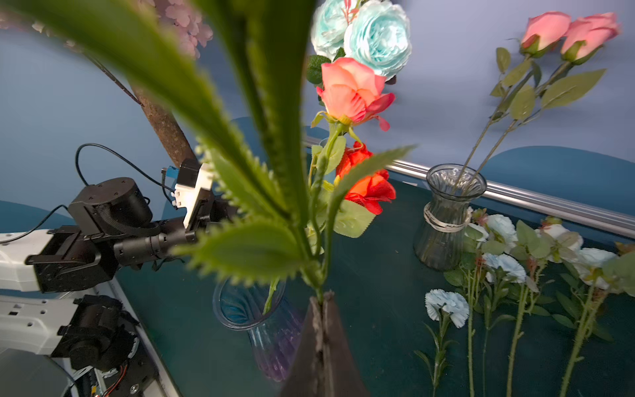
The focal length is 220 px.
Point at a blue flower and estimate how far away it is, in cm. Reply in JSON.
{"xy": [378, 44], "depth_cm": 23.8}
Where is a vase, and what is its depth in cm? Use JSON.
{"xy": [440, 235], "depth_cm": 45.0}
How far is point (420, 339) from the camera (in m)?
0.423
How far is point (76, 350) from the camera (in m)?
0.370
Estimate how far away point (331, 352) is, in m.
0.070
